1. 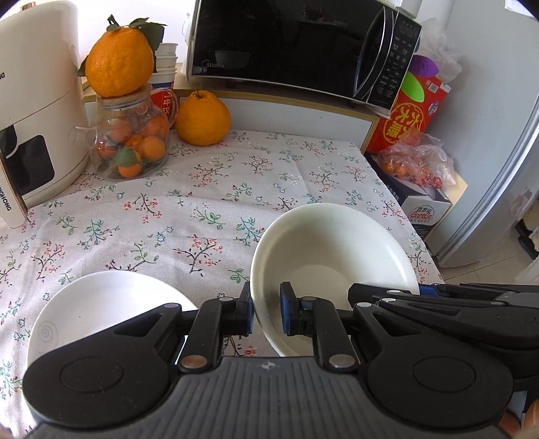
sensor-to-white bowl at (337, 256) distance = 7.0 inches.
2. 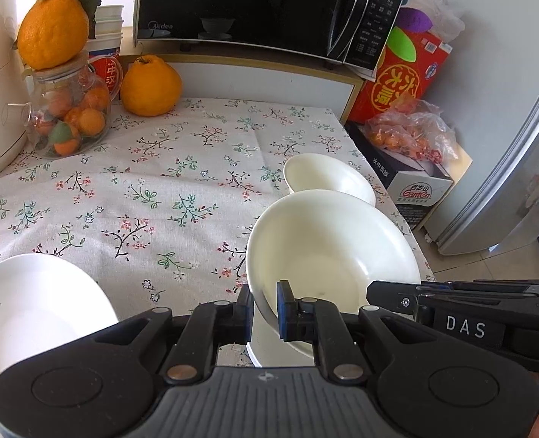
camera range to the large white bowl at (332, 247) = 7.5 inches.
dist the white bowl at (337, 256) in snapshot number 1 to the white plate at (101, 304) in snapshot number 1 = 7.9 inches.
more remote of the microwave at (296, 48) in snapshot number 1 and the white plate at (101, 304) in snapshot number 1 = The microwave.
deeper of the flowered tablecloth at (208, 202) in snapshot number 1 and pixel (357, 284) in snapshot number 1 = The flowered tablecloth at (208, 202) in snapshot number 1.
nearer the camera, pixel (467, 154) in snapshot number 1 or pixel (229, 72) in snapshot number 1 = Pixel (229, 72) in snapshot number 1.
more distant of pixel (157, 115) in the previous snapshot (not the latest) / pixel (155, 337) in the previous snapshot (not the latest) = Pixel (157, 115) in the previous snapshot (not the latest).
